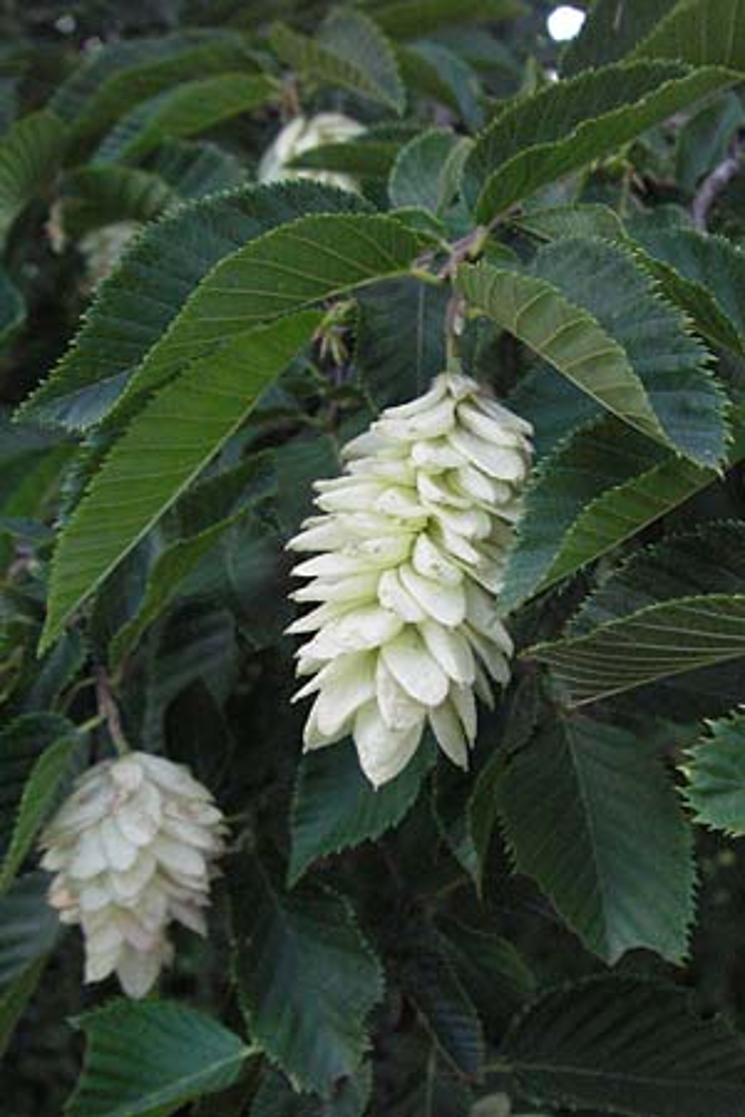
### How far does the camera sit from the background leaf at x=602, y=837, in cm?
38.4cm

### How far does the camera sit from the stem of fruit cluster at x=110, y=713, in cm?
43.2cm

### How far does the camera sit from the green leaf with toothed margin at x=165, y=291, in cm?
37.7cm

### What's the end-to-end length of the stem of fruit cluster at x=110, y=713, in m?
0.016m

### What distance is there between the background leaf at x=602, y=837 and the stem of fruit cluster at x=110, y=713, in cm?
9.6cm

